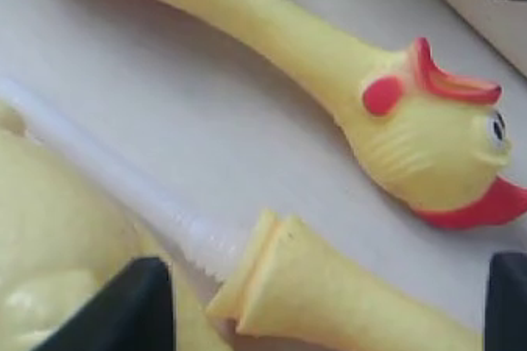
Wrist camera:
planar fingertip move to the small rubber chicken at (357, 312) ... right by 10 millimetres and down by 68 millimetres
gripper approach offset of the small rubber chicken at (357, 312) ... 94 millimetres
